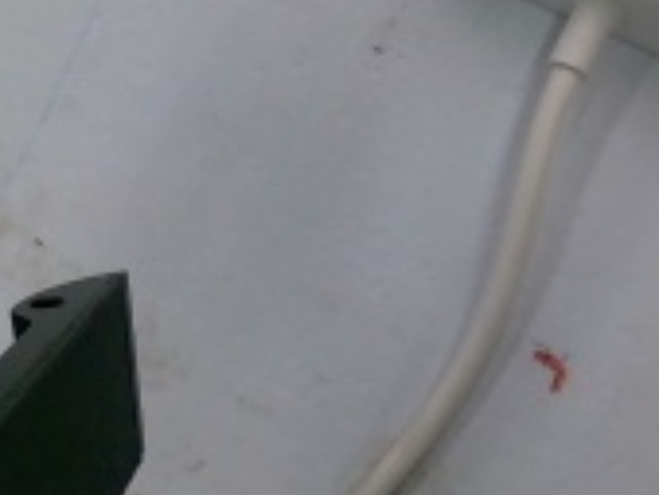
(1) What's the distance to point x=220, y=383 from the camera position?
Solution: roughly 8.7 inches
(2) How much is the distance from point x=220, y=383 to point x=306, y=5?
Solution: roughly 4.0 inches
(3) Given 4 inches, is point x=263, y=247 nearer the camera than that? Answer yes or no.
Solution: no
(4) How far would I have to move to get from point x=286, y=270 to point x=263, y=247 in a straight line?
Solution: roughly 0.3 inches
